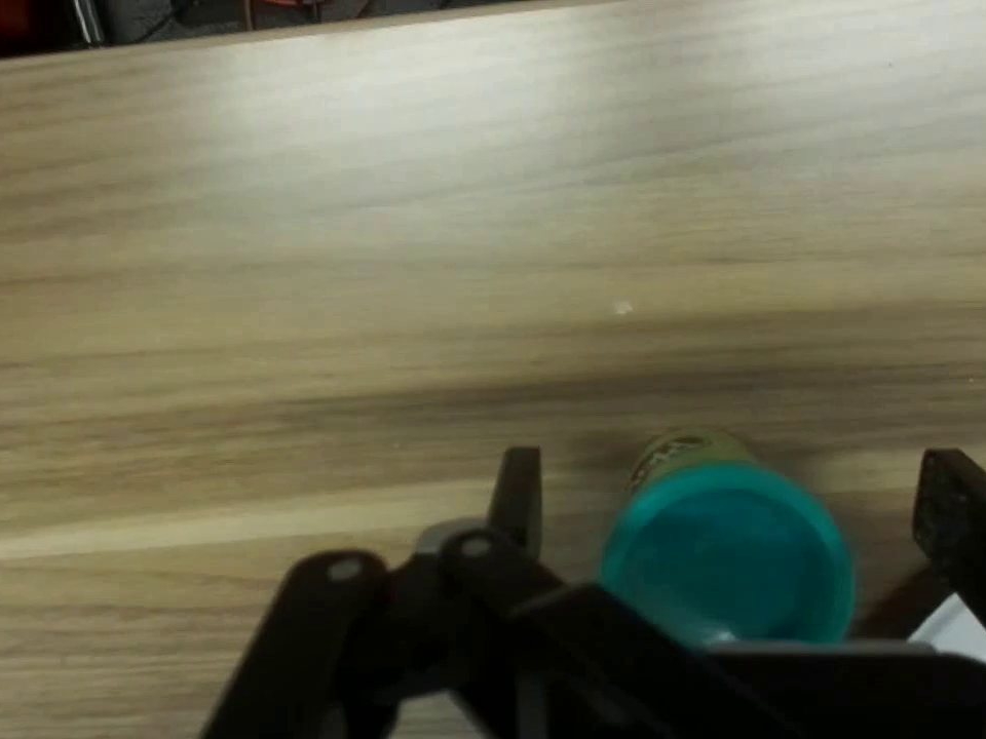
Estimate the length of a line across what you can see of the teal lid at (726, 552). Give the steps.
True span: about 4.8 cm
Edge pixels: (604, 555), (848, 551)
Span in the image = sqrt((848 - 604)^2 + (555 - 551)^2) = 244 px
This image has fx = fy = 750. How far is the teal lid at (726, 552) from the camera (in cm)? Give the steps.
Depth = focal length * true span / span in the image = 750 * 4.8 / 244 = 14.8 cm
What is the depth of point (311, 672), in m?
0.089
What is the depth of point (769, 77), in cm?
18.1
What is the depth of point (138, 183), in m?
0.191
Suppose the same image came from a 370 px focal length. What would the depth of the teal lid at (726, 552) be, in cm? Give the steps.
Depth = focal length * true span / span in the image = 370 * 4.8 / 244 = 7.3 cm
